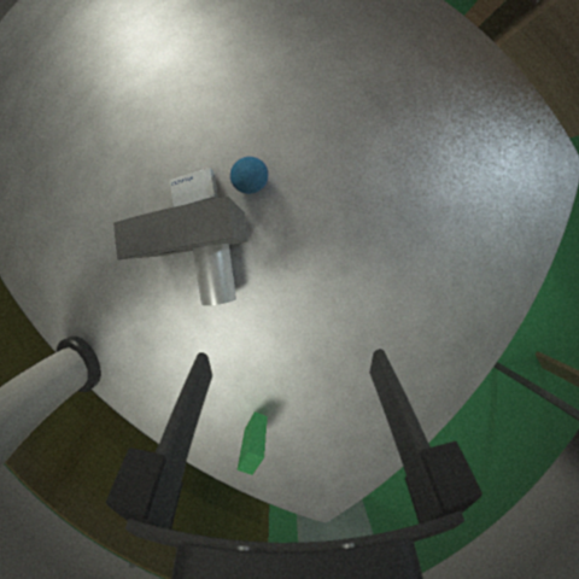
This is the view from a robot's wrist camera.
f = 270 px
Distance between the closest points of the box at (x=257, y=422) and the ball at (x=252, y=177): 27.6 centimeters
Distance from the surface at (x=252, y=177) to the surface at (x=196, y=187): 7.0 centimeters
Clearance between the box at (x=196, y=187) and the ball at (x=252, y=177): 2.1 centimeters
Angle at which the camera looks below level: 81 degrees
